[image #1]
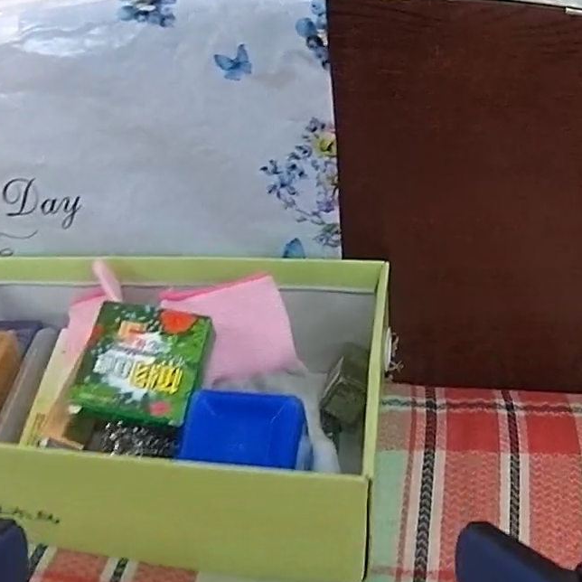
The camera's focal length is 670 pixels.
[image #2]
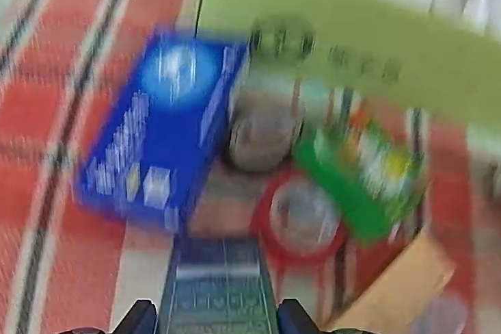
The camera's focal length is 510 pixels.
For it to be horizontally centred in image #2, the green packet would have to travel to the left.
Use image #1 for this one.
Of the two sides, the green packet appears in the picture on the left.
